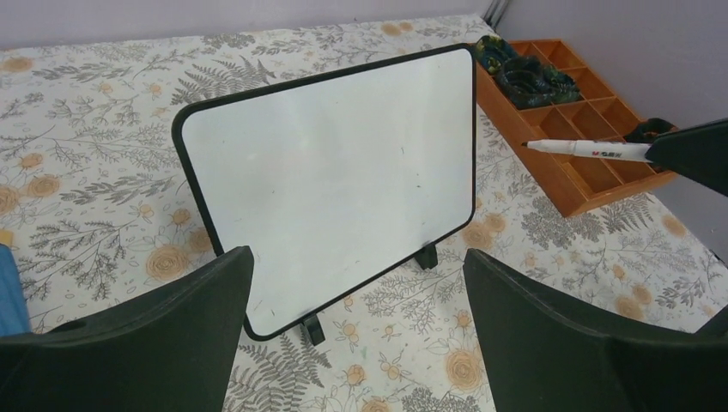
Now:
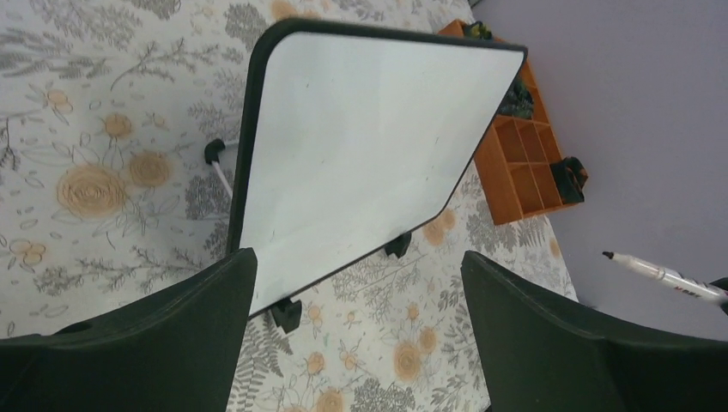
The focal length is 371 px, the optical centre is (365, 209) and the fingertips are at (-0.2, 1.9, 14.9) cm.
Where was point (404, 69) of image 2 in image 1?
[314, 105]
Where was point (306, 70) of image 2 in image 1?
[217, 132]
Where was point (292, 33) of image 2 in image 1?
[190, 115]
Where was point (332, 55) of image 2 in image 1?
[233, 116]
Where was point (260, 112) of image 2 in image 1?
[195, 170]
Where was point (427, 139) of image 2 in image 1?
[389, 152]
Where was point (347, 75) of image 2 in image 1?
[255, 125]
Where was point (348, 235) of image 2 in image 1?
[350, 252]
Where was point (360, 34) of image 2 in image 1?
[248, 96]
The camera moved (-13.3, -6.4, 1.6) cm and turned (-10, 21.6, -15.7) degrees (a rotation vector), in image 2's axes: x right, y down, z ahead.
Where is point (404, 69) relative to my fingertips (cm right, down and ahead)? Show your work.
Same point in image 1: (314, 105)
Lens distortion: small
Corrected for the turn = (314, 105) rotated by (10, -21.6, 15.7) degrees = (196, -21)
Disparity in x = 196 - 404 = -208 px
Pixels from centre = 196 - 365 = -169 px
Depth = (focal length × move right - pixels from centre × move ahead) / disparity = (371 × (-13.3) - (-169) × 1.6) / (-208) = (-4934.3 - (-270.4)) / (-208) = -4663.9 / (-208) = 22.4 cm
Right of the camera = (x - centre x) × depth / focal length = (404 - 365) × 22.4 / 371 = 2.4 cm
Down from the camera = (y - centre y) × depth / focal length = (69 - 209) × 22.4 / 371 = -8.5 cm
From the fingertips = (right, down, depth) - fingertips = (2.4, -8.5, 22.4) - (-0.2, 1.9, 14.9) = (2.6, -10.4, 7.5) cm
If I closed now, would that point be between the fingertips? no
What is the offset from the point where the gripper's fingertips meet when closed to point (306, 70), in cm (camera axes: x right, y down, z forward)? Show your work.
Same point in image 1: (217, 132)
Lens distortion: small
Corrected for the turn = (217, 132) rotated by (10, -21.6, 15.7) degrees = (46, -46)
Disparity in x = 46 - 306 = -260 px
Pixels from centre = 46 - 365 = -319 px
Depth = (focal length × move right - pixels from centre × move ahead) / disparity = (371 × (-13.3) - (-319) × 1.6) / (-260) = (-4934.3 - (-510.4)) / (-260) = -4423.9 / (-260) = 17.0 cm
Right of the camera = (x - centre x) × depth / focal length = (306 - 365) × 17.0 / 371 = -2.7 cm
Down from the camera = (y - centre y) × depth / focal length = (70 - 209) × 17.0 / 371 = -6.4 cm
From the fingertips = (right, down, depth) - fingertips = (-2.7, -6.4, 17.0) - (-0.2, 1.9, 14.9) = (-2.5, -8.3, 2.1) cm
If I closed now, would that point be between the fingertips? no
